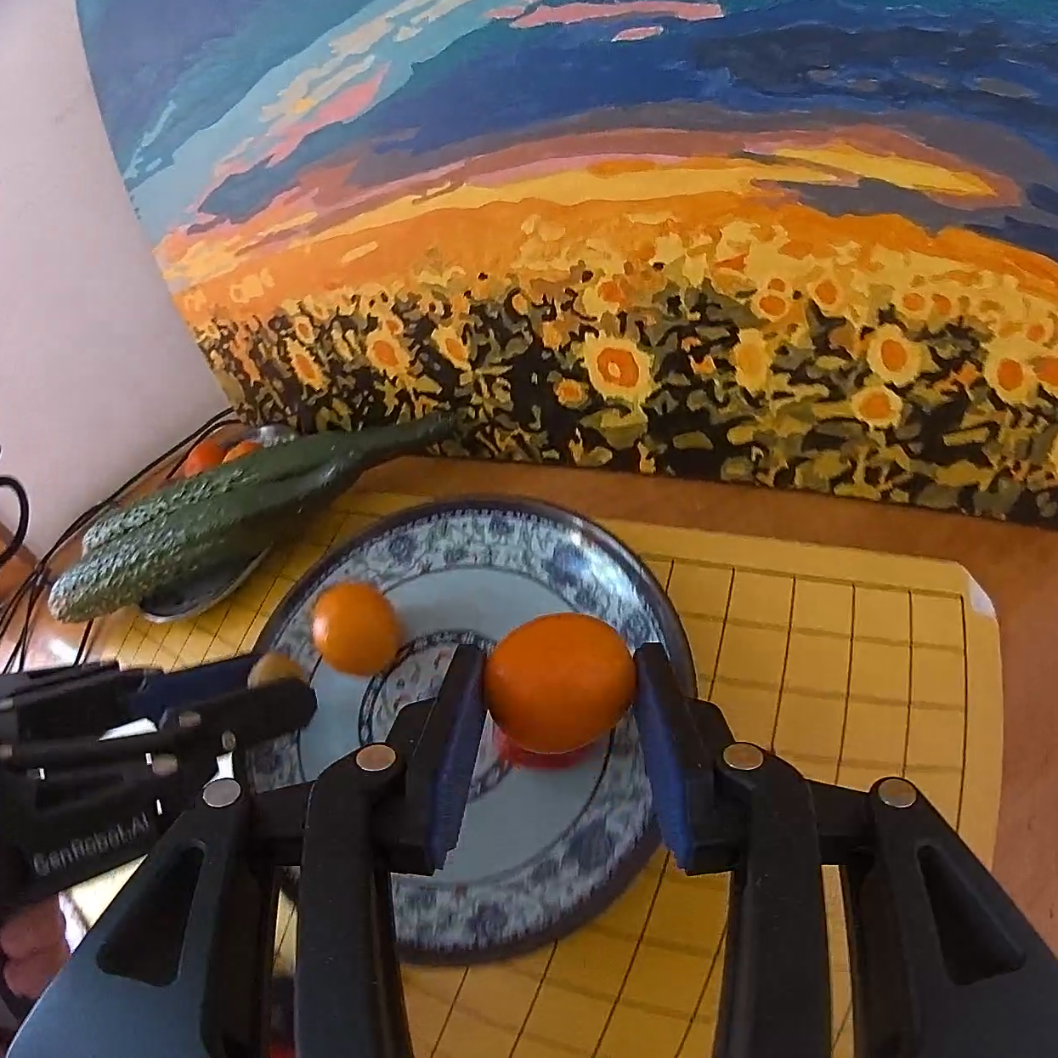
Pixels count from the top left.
To slip past the long green bumpy gourd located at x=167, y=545 without contact, should the gripper travel along the right or left part of the frame?
right
If objects are stored in an array ordered by image column, with index 0 at the left, which gets the last index: the long green bumpy gourd or the orange located at x=559, y=683?
the orange
Sorting objects by depth in ascending order, with depth measured from the camera, which comes last, the long green bumpy gourd or the orange located at x=559, y=683?
the long green bumpy gourd
Would the orange located at x=559, y=683 need a longer hook than the long green bumpy gourd to pull it in to the camera?
no
